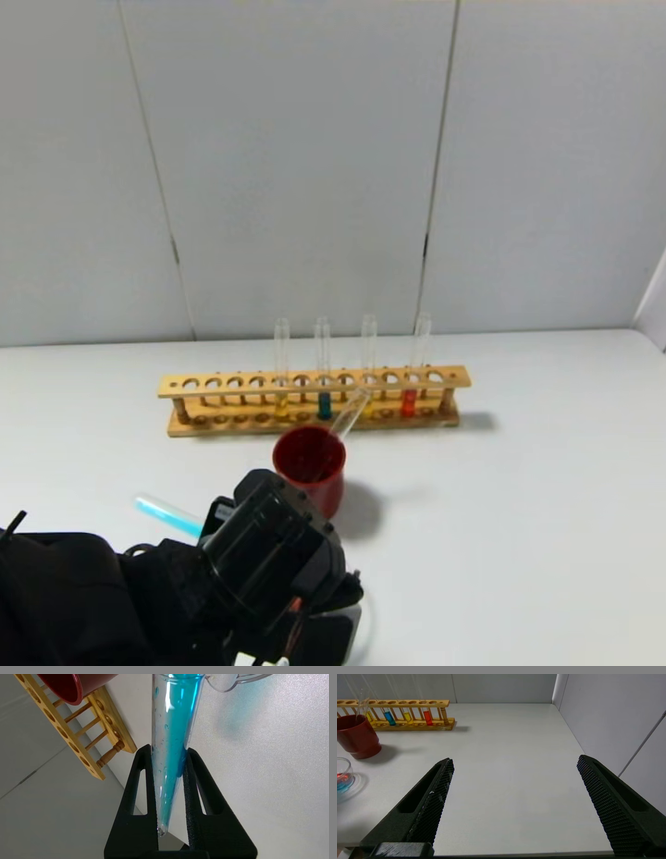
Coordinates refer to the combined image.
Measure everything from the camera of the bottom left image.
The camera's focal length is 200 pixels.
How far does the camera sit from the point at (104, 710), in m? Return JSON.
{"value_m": 0.318}

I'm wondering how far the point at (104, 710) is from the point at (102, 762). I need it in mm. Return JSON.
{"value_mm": 87}

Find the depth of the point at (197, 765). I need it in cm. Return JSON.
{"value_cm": 11.6}

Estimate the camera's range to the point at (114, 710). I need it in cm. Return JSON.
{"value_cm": 31.7}

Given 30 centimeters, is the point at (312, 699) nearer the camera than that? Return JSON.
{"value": true}

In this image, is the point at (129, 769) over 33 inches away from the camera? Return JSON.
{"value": false}

